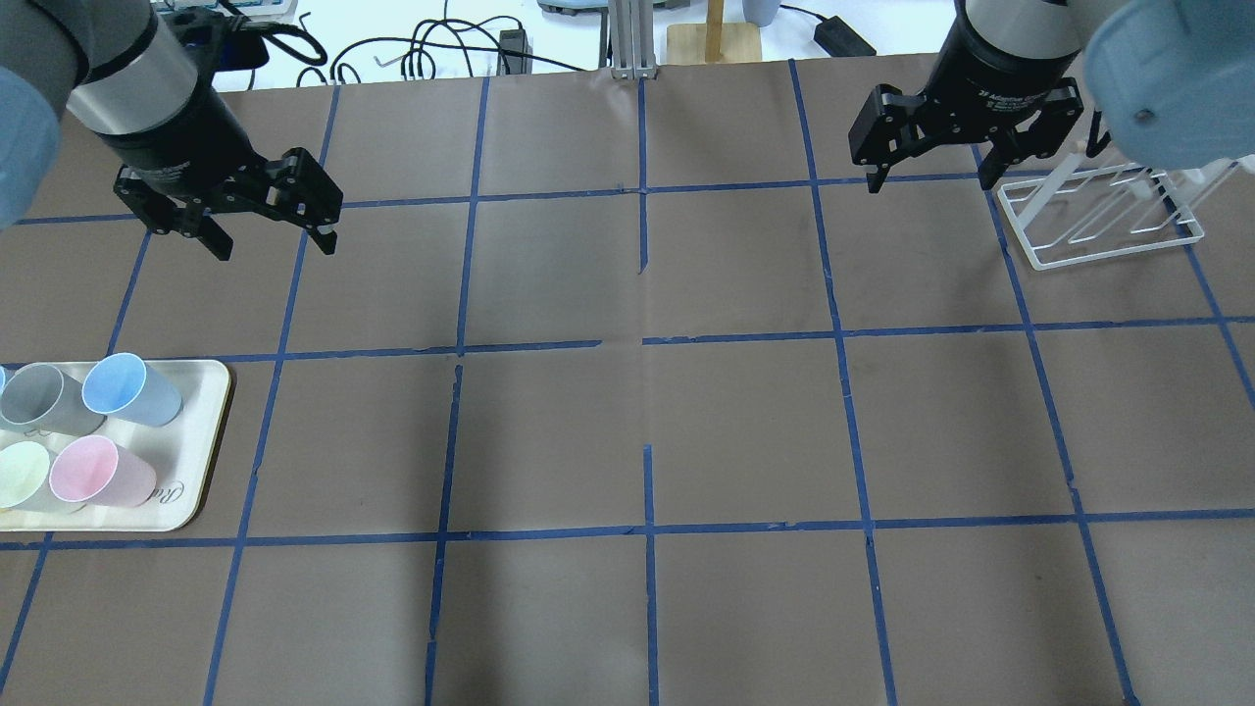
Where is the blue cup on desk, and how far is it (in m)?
(761, 13), 1.179 m
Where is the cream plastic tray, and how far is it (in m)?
(179, 451), 0.857 m
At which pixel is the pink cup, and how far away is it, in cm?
(98, 470), 81.2 cm
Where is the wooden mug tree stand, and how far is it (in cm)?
(714, 41), 114.9 cm
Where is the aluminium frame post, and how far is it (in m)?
(632, 51), 1.018 m
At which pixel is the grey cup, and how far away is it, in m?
(43, 400), 0.824 m
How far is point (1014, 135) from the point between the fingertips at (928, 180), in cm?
7.6
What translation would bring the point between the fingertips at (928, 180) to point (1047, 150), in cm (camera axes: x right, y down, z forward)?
6.3, -0.8, -6.0
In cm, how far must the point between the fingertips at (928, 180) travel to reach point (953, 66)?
15.4
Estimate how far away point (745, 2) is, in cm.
117.3
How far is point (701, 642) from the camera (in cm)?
73.4
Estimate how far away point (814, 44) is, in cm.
117.1
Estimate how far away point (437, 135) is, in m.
1.04
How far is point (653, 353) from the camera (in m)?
0.87
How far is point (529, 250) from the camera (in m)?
0.95
